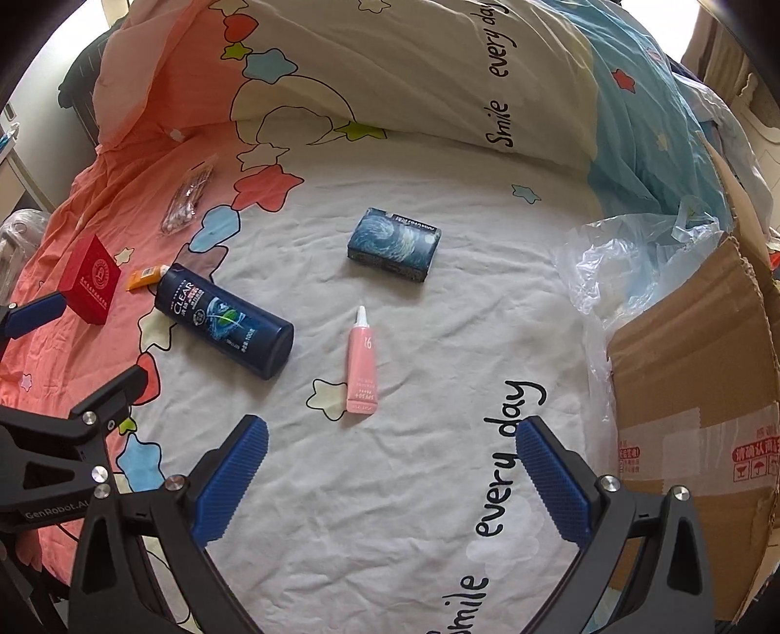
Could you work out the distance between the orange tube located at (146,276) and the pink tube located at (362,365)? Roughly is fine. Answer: ~23 cm
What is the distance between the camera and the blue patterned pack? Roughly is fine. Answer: ~22 cm
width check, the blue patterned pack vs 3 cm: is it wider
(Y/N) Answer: Y
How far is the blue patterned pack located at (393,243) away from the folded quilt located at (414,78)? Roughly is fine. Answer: ~20 cm
